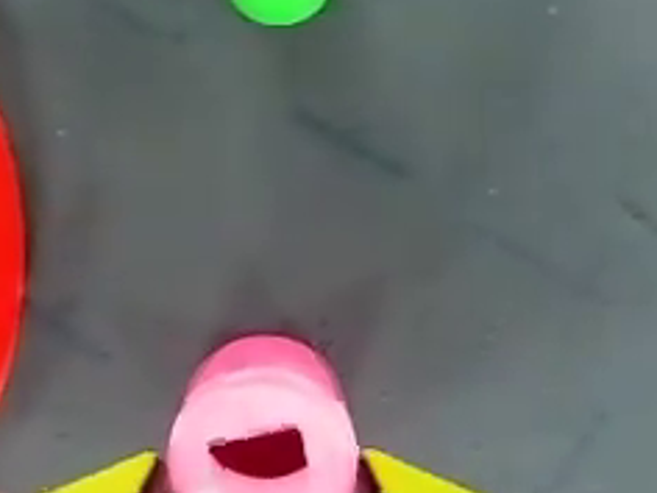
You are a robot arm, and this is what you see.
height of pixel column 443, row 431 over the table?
0.0 inches
